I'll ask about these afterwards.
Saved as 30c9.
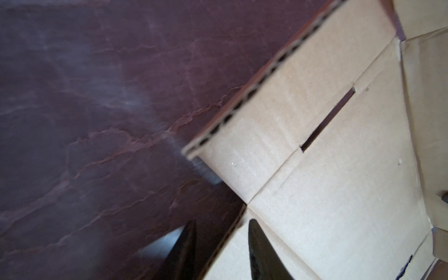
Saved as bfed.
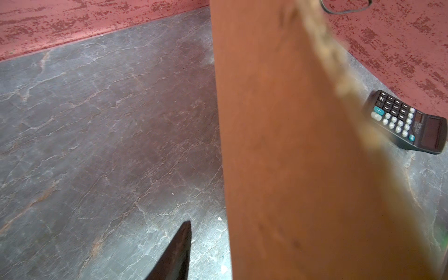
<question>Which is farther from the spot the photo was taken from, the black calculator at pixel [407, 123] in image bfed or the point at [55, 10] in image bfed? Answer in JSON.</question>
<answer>{"value": "black calculator at pixel [407, 123] in image bfed"}</answer>
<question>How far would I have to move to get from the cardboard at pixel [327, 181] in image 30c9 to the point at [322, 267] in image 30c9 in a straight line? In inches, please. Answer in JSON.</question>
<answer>{"value_in": 3.1}</answer>
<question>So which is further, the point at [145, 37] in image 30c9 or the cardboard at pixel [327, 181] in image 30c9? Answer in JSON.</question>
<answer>{"value": "cardboard at pixel [327, 181] in image 30c9"}</answer>
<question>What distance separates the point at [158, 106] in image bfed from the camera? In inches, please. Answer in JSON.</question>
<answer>{"value_in": 11.7}</answer>
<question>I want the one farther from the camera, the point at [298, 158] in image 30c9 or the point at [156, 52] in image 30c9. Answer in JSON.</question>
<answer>{"value": "point at [298, 158] in image 30c9"}</answer>
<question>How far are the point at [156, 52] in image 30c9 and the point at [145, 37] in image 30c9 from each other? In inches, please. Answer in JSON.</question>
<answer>{"value_in": 0.4}</answer>
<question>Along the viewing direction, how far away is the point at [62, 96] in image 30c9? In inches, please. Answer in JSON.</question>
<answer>{"value_in": 3.0}</answer>
